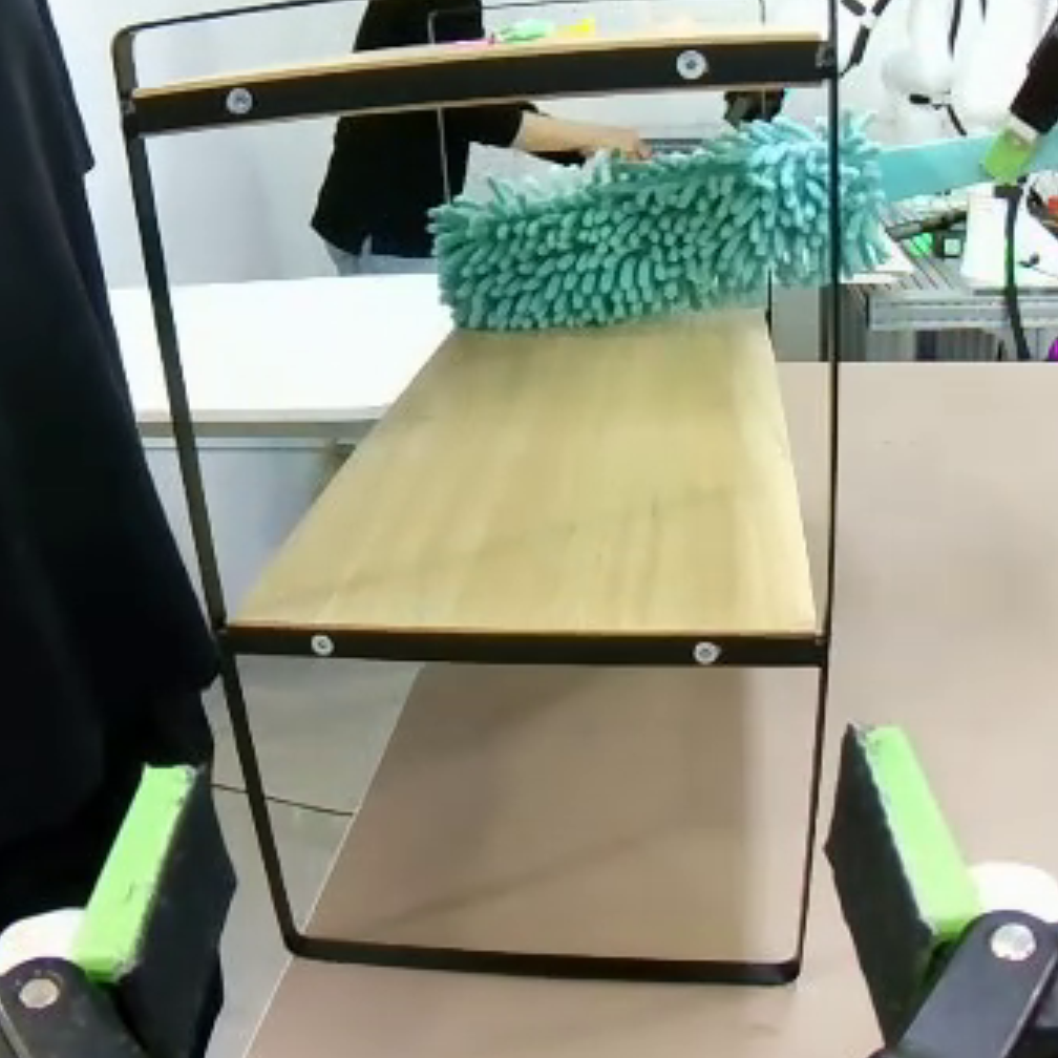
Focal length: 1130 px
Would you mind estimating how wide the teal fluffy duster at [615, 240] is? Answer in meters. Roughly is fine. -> Around 0.09 m across.
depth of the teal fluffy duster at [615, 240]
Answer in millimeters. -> Its depth is about 661 mm.
